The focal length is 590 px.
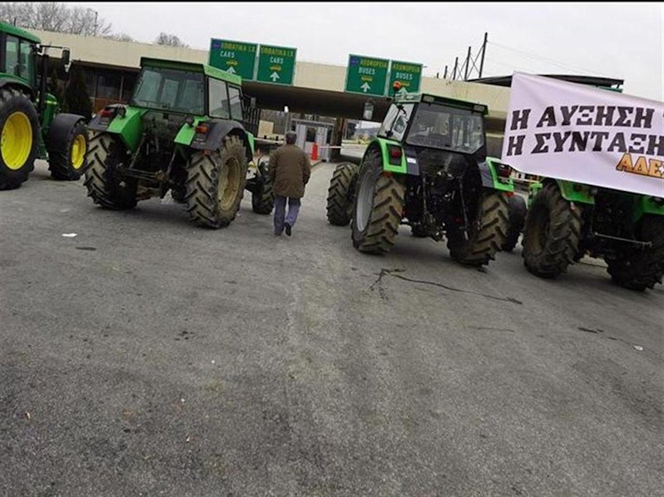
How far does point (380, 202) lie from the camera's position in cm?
809

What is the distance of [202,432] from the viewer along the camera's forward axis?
3.35 meters

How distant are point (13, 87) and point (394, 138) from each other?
6343mm

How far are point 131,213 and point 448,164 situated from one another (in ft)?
16.1

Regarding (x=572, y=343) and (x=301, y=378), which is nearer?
(x=301, y=378)

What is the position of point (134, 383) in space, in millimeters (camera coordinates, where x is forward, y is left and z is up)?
(3775, 1259, -859)

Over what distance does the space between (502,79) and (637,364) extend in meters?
32.9

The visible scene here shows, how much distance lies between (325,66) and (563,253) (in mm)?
26489

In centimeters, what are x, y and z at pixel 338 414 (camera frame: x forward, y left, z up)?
(375, -4, -105)

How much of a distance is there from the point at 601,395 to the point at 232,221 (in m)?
6.57

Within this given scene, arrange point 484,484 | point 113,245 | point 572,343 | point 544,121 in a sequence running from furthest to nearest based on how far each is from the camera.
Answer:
point 544,121, point 113,245, point 572,343, point 484,484

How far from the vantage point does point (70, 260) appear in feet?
20.2

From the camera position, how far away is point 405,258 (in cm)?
884

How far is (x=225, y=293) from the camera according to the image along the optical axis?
5.80m

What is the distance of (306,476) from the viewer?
308cm

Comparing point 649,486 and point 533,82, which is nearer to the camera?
point 649,486

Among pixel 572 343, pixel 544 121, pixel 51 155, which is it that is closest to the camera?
pixel 572 343

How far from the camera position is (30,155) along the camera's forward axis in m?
10.2

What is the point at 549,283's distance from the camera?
891cm

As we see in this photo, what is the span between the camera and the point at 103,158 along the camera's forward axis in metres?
8.59

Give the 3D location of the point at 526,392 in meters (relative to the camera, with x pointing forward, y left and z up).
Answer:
(4.50, -1.48, -1.10)

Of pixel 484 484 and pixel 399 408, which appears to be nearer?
pixel 484 484

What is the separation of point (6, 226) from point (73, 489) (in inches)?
212
